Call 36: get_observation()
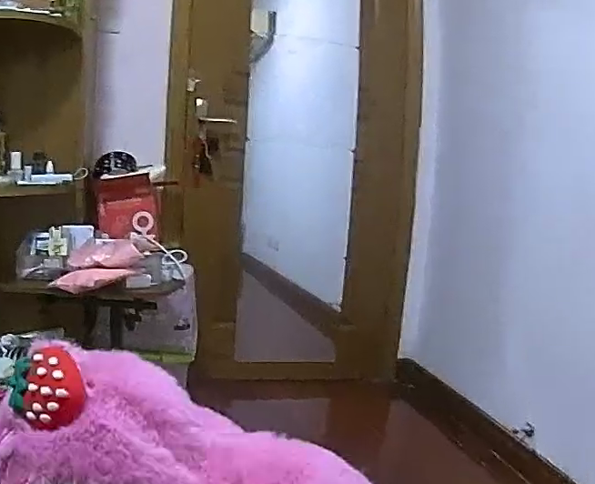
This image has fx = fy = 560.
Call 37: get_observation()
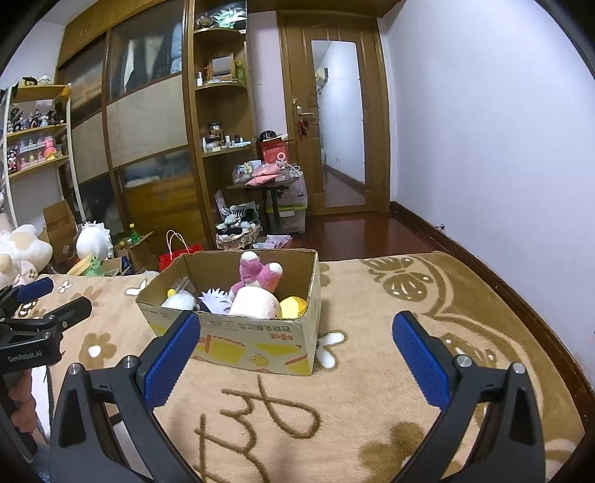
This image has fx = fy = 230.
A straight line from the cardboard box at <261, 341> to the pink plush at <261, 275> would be 0.1 m long.
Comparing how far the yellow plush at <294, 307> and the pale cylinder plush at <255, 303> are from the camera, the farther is the yellow plush.
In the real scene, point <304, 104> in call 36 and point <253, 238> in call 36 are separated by 0.5 m, point to point.
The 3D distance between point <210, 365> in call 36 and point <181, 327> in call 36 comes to 0.5 m.
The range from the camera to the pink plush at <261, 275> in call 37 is 0.3 m.
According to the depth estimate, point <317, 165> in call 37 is 1.9 m from the camera.
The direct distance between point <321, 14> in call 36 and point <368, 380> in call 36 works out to 1.4 m.
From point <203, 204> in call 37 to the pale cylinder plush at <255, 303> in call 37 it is 1.3 m.
